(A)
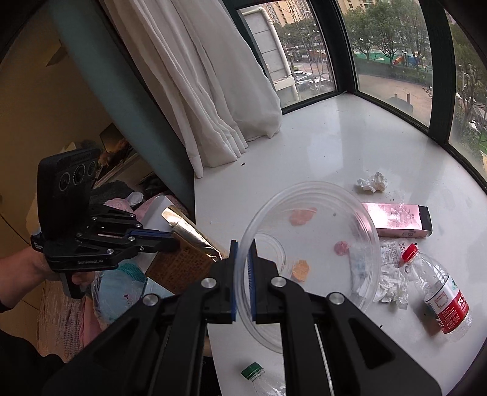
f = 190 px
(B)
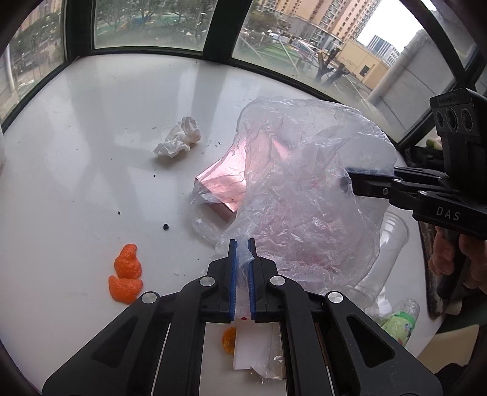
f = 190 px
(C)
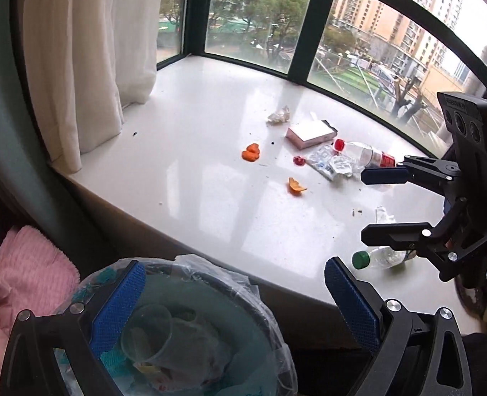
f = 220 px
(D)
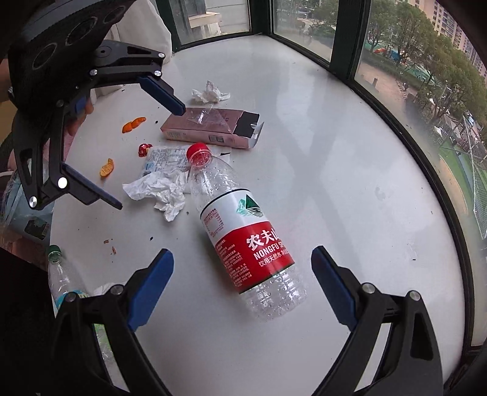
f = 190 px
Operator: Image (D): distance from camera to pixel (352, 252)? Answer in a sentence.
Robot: It's roughly 198 mm from the lens.
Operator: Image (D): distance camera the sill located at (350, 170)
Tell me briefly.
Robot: 247 mm, roughly.
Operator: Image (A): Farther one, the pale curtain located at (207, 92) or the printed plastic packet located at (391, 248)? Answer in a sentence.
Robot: It would be the pale curtain.
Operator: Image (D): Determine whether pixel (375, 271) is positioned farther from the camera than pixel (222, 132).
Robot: No.
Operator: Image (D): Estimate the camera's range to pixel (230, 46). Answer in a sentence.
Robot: It's roughly 518 mm from the lens.
